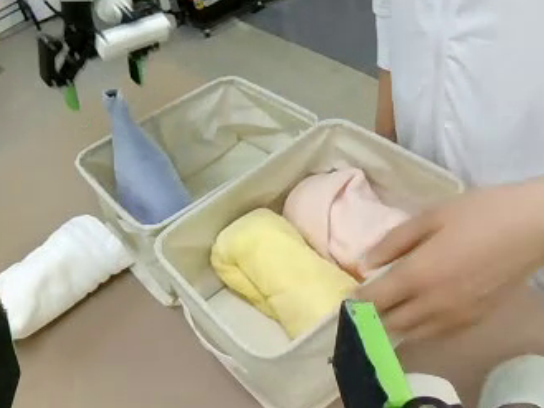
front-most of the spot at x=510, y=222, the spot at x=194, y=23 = the spot at x=510, y=222
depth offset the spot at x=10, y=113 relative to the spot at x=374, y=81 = 565 mm
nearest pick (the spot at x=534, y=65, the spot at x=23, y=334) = the spot at x=534, y=65
